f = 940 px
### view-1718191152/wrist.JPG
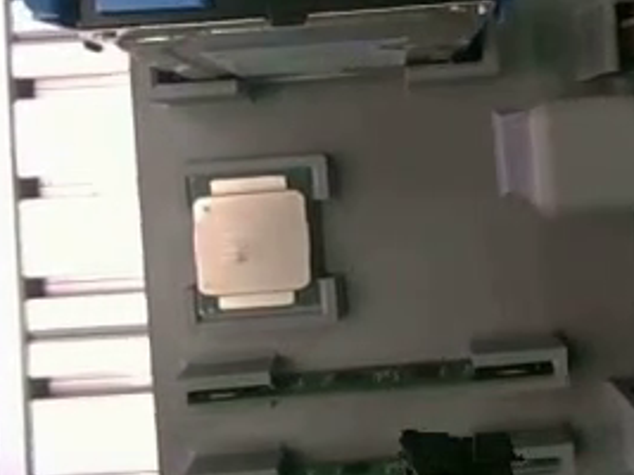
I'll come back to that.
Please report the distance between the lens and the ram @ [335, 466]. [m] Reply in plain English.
The ram @ [335, 466] sits about 0.377 metres away.
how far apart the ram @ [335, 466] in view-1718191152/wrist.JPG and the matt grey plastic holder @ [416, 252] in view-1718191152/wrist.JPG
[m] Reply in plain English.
Approximately 0.088 metres.
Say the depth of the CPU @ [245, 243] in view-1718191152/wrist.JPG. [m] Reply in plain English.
Looks like 0.361 metres.
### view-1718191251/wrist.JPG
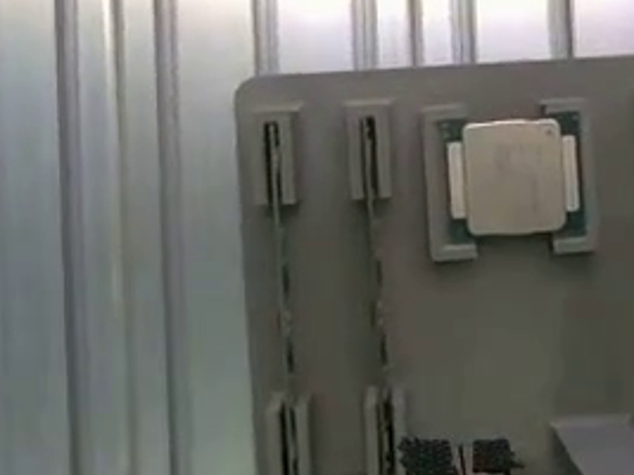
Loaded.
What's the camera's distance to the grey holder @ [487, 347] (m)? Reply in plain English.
Its depth is about 0.370 metres.
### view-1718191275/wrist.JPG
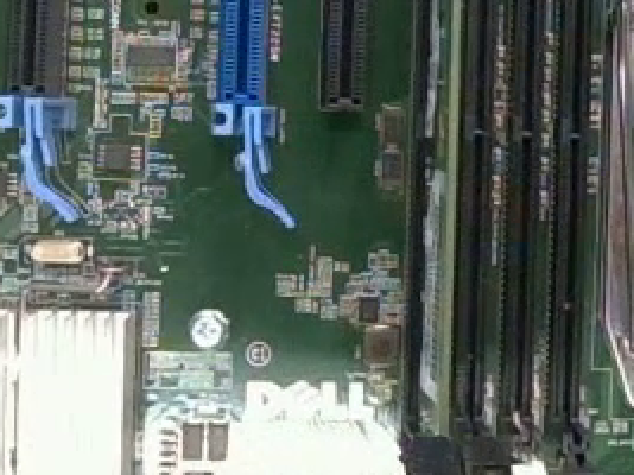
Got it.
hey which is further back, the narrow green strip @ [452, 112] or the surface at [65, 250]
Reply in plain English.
The more distant is the surface at [65, 250].
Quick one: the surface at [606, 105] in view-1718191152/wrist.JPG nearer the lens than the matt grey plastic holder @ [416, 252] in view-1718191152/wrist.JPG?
yes
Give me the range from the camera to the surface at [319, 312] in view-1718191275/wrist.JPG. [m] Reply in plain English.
The surface at [319, 312] in view-1718191275/wrist.JPG sits about 0.202 metres away.
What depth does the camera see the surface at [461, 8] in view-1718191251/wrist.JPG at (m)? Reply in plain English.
Approximately 0.370 metres.
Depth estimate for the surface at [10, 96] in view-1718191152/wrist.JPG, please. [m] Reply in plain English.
Estimated at 0.384 metres.
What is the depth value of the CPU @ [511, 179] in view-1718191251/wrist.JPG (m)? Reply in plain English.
Around 0.350 metres.
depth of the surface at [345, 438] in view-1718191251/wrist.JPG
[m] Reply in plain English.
That's 0.376 metres.
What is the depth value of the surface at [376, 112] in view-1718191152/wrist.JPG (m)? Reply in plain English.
Its depth is about 0.365 metres.
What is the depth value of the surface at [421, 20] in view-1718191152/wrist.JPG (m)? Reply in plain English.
Roughly 0.228 metres from the viewpoint.
